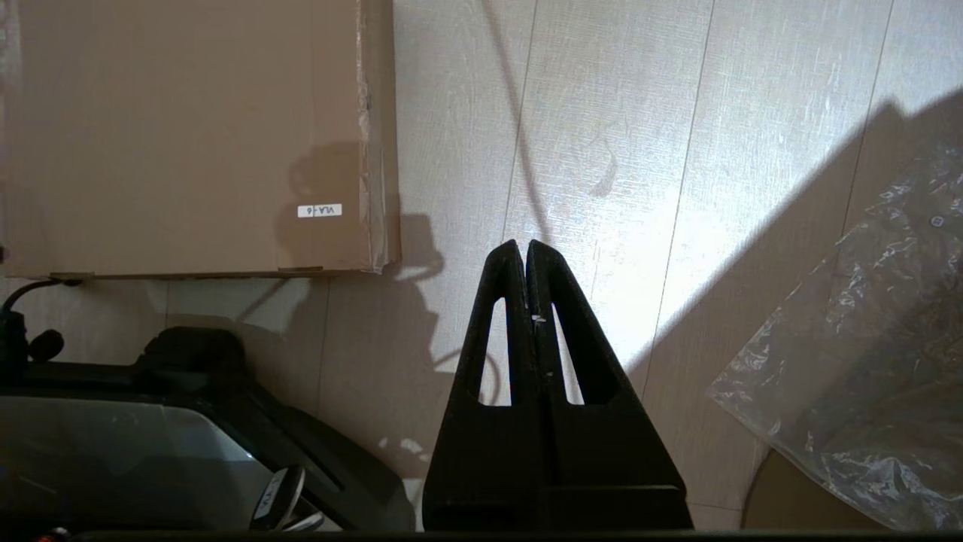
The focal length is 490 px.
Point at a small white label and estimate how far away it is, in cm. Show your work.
Pixel: (309, 211)
Edges: (297, 212), (341, 209)
Size in the image = √((341 - 297)² + (212 - 209)²) = 44 px
Actual size ≈ 4.0 cm
Distance from the camera = focal length · actual size / size in the image = 490 · 4.0 / 44 = 44.5 cm
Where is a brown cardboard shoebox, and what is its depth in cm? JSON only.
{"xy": [202, 164], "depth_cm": 42.8}
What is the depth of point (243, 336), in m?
0.61
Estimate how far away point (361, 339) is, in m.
0.60
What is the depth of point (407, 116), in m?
0.56
